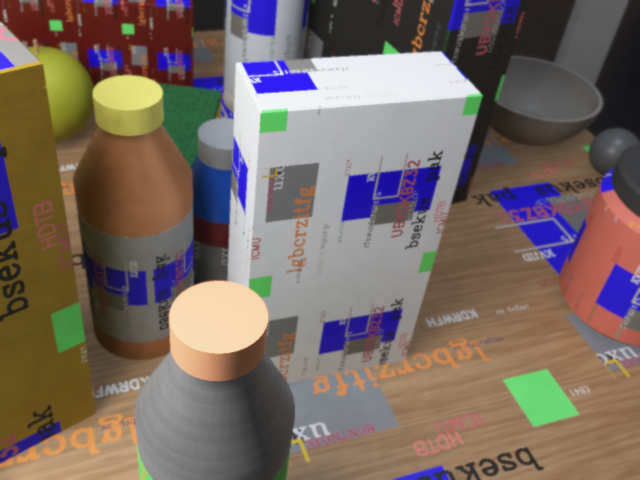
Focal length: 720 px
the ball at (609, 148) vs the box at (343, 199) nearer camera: the box
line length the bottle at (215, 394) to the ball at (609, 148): 0.444 m
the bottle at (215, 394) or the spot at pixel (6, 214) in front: the bottle at (215, 394)
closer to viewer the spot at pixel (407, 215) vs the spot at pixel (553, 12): the spot at pixel (407, 215)
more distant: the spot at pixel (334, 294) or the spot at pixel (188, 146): the spot at pixel (188, 146)
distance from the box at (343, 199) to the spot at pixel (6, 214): 0.137 m
